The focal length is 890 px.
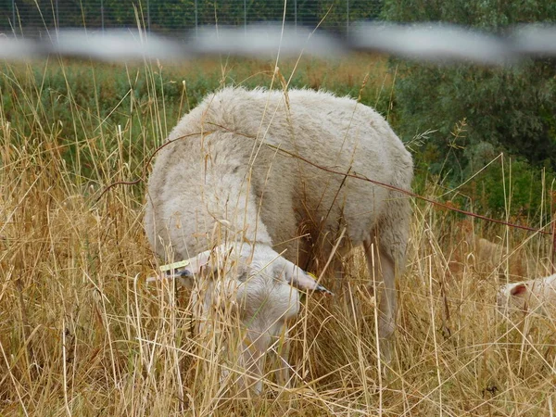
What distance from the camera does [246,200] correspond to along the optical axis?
341 centimetres

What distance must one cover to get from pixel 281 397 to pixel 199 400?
0.32 metres

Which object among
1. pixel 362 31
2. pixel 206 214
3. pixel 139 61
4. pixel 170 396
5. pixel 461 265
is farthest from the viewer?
pixel 362 31

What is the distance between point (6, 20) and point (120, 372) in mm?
7248

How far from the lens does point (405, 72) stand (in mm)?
8141

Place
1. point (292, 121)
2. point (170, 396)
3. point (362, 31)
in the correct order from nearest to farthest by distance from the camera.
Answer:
1. point (170, 396)
2. point (292, 121)
3. point (362, 31)

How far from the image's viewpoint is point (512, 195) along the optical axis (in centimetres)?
673

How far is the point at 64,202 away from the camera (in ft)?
14.5

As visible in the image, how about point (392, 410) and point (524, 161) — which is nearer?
point (392, 410)

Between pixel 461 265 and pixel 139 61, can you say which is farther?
pixel 139 61

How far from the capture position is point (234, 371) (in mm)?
2830

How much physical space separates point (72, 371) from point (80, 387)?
69 mm

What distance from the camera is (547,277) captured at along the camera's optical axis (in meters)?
4.43

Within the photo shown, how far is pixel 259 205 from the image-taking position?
11.7 ft

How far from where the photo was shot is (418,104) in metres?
8.06

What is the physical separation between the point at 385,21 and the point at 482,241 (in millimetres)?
2981

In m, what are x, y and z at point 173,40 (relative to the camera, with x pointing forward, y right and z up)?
(8.26, -0.97, 1.56)

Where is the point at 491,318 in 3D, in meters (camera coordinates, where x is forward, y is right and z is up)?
(3.86, 0.93, -0.48)

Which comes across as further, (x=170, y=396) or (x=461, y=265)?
(x=461, y=265)

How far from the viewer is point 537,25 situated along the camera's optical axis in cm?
754

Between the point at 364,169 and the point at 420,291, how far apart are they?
0.69 m

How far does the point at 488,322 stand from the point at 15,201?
2255 mm

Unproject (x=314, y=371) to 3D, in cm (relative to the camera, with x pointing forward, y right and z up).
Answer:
(378, 16, -69)
